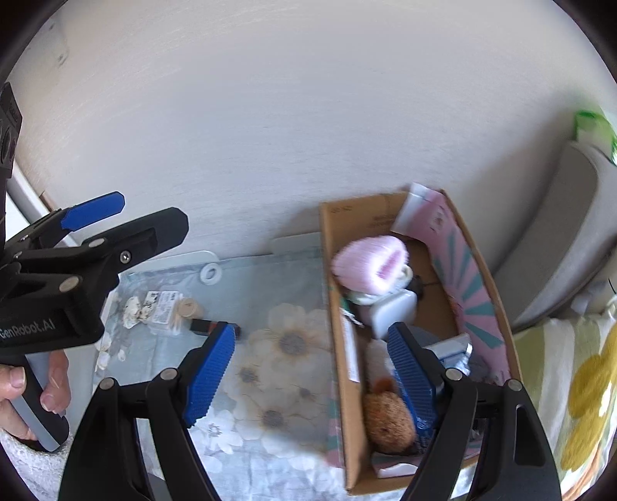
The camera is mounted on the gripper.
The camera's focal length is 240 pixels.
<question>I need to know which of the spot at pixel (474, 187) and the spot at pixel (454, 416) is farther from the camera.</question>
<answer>spot at pixel (474, 187)</answer>
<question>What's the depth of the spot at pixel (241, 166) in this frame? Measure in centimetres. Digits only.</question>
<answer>26.2</answer>
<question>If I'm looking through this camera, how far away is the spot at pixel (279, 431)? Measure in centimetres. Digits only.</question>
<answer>22.9</answer>
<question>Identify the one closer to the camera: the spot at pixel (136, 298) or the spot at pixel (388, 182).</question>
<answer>spot at pixel (388, 182)</answer>
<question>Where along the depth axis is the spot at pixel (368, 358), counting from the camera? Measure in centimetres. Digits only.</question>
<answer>23.5</answer>
